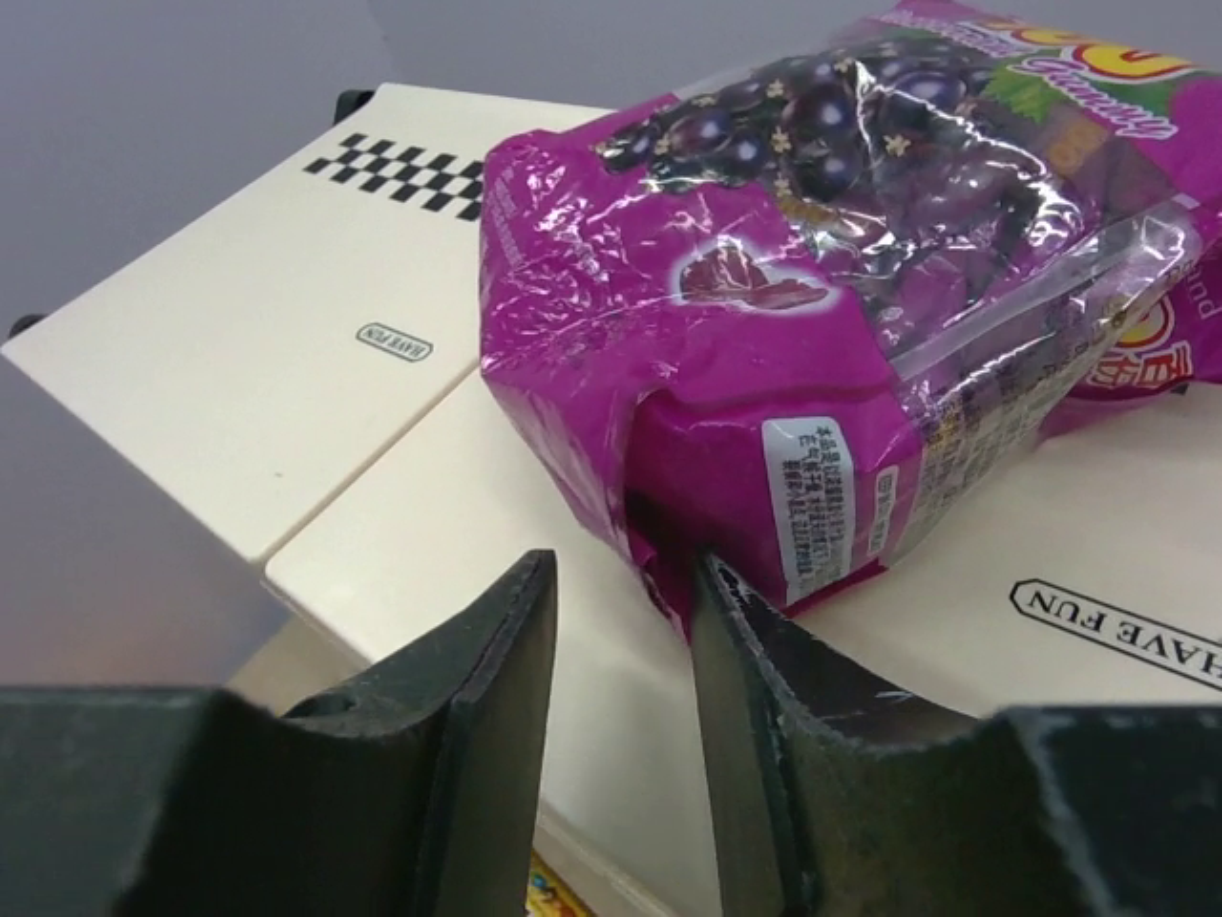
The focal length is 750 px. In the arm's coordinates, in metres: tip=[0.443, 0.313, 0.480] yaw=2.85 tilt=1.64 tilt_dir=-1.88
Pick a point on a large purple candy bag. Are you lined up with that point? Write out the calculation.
Large purple candy bag: pixel (791, 291)
Going straight down, the gripper lands at: (619, 560)
Gap right in the image: about 0.039 m
Gap up in the image: about 0.016 m
Image right, in the arm's axes = (cos(yaw), sin(yaw)) = (cos(2.85), sin(2.85)) = (-0.958, 0.287)
Image up, in the arm's axes = (-sin(yaw), cos(yaw)) = (-0.287, -0.958)
Move = gap right * image right + gap up * image up = 0.039 * (-0.958, 0.287) + 0.016 * (-0.287, -0.958) = (-0.042, -0.004) m
New position = tip + move = (0.443, 0.313) + (-0.042, -0.004) = (0.401, 0.309) m
Length of the move = sqrt((-0.042)^2 + (-0.004)^2) = 0.042 m
Lined up (within 0.02 m)? 0.042 >= 0.02, so no
